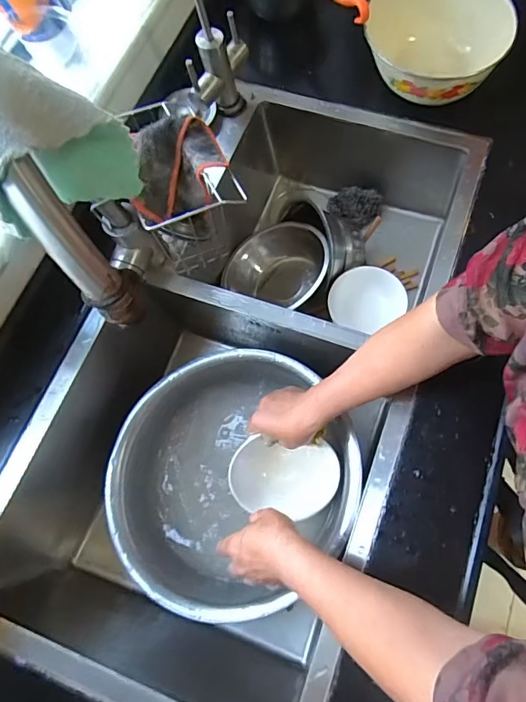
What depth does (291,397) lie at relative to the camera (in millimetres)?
581

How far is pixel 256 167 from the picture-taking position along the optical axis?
0.813 meters

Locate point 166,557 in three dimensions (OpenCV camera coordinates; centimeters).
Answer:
(-12.2, 27.5, 65.6)

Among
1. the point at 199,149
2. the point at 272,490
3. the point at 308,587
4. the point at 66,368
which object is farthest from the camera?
the point at 272,490

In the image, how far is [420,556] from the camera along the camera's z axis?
467 mm

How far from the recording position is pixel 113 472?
670mm

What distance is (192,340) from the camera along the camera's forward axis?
80.2 centimetres

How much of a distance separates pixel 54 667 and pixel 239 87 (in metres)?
0.770

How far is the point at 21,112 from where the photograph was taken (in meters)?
0.265

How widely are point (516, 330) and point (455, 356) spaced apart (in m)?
0.094

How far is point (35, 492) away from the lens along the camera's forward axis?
77.5 centimetres

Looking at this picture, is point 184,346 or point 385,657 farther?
point 184,346

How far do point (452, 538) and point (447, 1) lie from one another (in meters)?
0.700

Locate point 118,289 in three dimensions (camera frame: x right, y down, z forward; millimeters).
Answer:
(-90, -41, 309)

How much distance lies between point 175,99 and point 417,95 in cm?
35.3

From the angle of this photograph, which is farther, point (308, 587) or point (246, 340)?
point (246, 340)

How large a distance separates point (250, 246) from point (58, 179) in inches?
15.62

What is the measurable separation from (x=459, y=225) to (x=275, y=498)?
1.503 ft

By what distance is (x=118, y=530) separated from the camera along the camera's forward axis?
64.0cm

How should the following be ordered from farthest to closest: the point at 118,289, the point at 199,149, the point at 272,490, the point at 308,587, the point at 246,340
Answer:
the point at 246,340 > the point at 272,490 > the point at 199,149 > the point at 308,587 > the point at 118,289

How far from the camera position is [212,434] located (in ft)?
2.425

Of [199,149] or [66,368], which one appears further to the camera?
[66,368]

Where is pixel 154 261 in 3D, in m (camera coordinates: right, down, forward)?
(-0.134, -0.119, 0.612)
